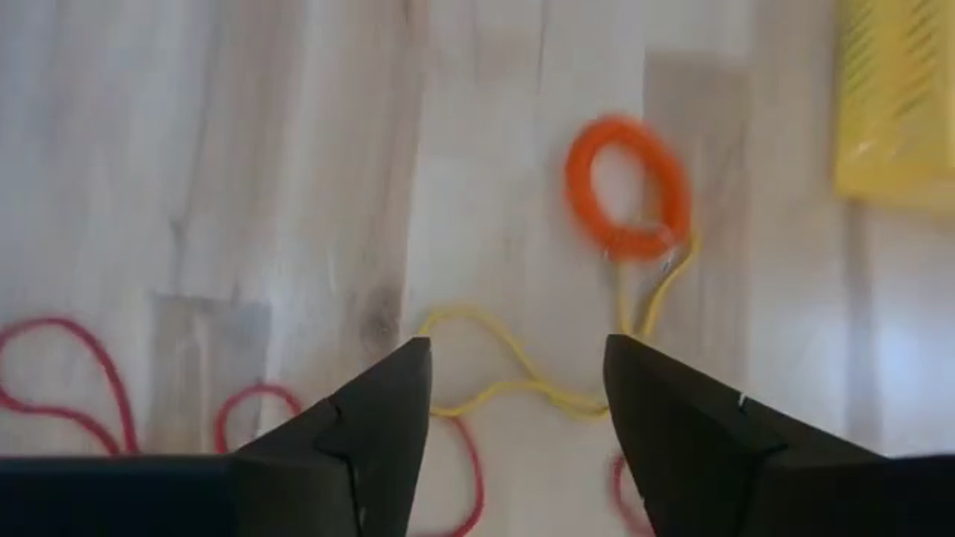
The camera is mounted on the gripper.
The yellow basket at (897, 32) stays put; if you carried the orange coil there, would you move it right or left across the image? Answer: Right.
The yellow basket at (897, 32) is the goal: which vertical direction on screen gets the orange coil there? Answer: Up.
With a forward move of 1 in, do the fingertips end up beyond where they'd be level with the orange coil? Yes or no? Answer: No.
